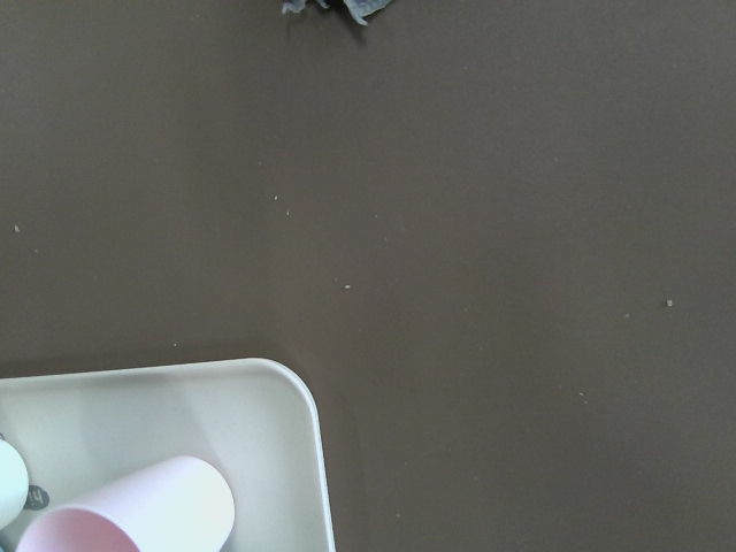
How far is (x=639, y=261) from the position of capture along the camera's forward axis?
0.796ft

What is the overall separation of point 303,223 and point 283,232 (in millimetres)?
12

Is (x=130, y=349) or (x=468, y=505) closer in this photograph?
(x=468, y=505)

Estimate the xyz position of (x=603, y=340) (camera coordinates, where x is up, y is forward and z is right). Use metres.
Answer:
(-0.031, 0.248, 0.109)

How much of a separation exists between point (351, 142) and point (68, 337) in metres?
0.21

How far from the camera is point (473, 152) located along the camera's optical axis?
25.8 cm

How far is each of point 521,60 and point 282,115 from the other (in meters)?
0.12

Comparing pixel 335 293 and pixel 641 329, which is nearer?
pixel 641 329

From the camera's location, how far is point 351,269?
0.28m

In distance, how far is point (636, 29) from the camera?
23.7 centimetres

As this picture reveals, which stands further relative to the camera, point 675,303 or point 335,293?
point 335,293

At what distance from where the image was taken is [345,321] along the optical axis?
0.28m

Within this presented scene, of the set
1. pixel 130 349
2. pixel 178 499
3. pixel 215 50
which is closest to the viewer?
pixel 178 499

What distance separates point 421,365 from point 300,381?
0.06 metres

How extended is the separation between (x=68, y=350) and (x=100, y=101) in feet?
0.49

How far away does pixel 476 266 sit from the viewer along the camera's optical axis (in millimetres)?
260

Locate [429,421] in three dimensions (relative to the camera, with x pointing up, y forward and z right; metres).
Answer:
(-0.075, 0.271, 0.031)

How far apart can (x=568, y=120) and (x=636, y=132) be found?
30 mm

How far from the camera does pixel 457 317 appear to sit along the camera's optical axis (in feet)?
0.87

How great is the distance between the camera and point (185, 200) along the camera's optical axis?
0.30 m

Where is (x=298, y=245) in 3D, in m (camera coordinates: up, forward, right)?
(0.015, 0.282, -0.038)

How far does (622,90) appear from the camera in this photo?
240 mm

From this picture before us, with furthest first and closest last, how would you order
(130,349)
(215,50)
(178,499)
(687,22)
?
(130,349)
(215,50)
(178,499)
(687,22)
